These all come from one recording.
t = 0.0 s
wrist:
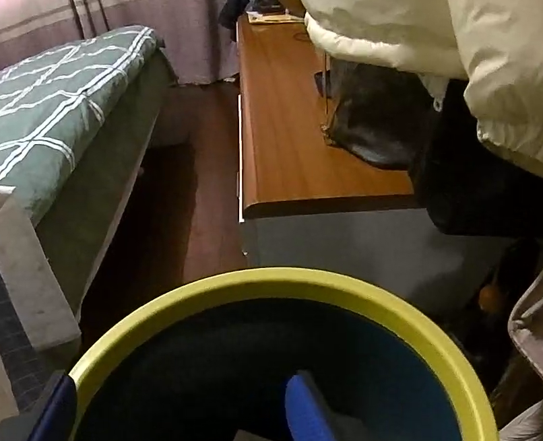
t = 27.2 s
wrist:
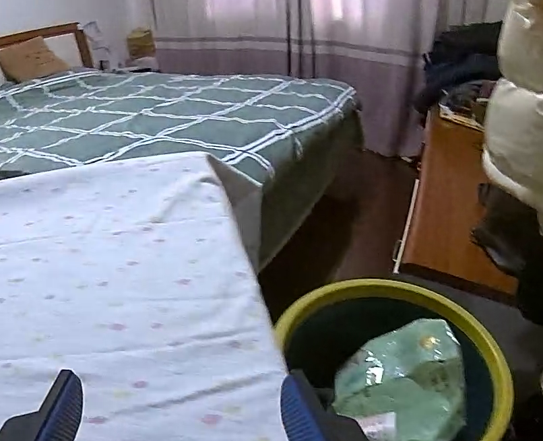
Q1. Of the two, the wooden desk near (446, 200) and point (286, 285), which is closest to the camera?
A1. The wooden desk near (446, 200).

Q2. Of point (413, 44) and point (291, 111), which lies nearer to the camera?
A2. Point (291, 111).

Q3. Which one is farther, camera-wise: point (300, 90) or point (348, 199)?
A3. Point (348, 199).

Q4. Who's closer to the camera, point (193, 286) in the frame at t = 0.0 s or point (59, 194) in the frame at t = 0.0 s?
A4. Point (193, 286) in the frame at t = 0.0 s.

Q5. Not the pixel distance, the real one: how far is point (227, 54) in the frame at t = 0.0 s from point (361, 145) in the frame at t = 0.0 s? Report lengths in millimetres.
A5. 2357 mm.

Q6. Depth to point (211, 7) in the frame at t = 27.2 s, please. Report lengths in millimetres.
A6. 3127 mm.

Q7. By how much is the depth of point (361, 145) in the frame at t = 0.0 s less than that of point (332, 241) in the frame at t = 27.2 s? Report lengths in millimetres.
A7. 1450 mm.

